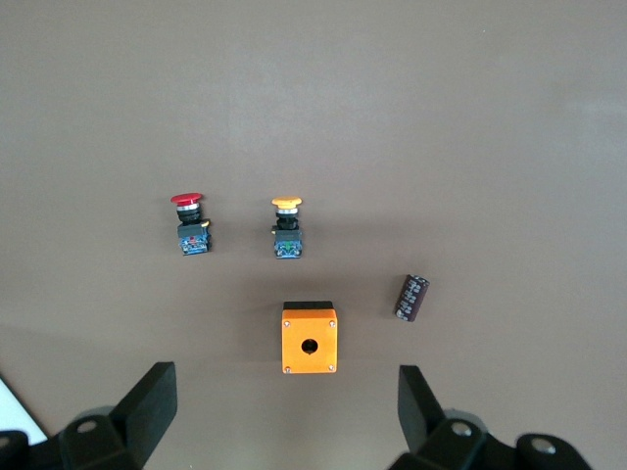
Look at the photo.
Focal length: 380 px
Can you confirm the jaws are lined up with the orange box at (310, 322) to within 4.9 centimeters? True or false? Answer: false
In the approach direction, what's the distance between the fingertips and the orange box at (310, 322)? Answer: 31.7 centimeters along the approach axis.
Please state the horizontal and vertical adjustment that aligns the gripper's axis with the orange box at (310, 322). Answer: Move 0.6 centimeters right and 8.8 centimeters down.
